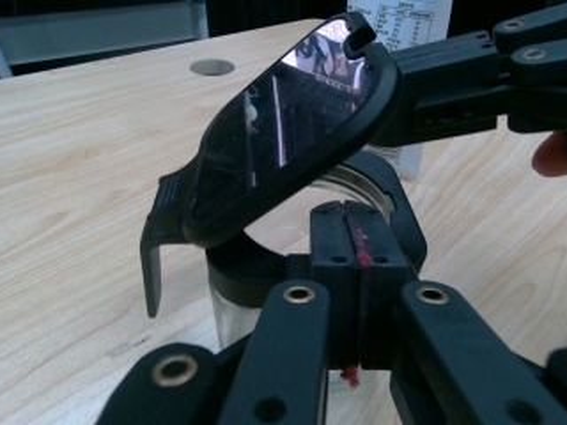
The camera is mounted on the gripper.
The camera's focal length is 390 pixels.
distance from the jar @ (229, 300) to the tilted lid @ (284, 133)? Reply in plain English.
In the real scene, the jar @ (229, 300) and the tilted lid @ (284, 133) are separated by 4.7 cm, point to point.
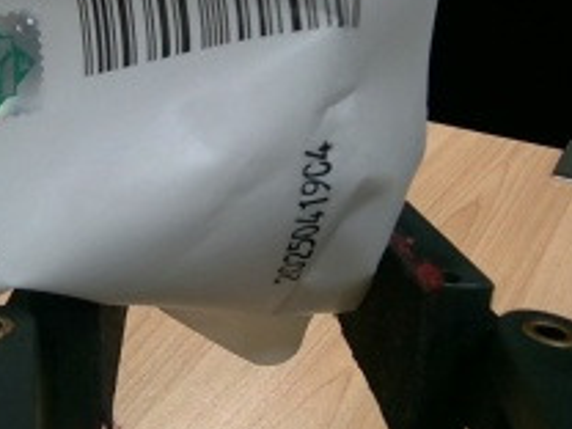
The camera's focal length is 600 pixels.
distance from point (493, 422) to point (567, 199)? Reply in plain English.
In the real scene, point (493, 422) and point (567, 199) are separated by 28.8 cm, point to point.
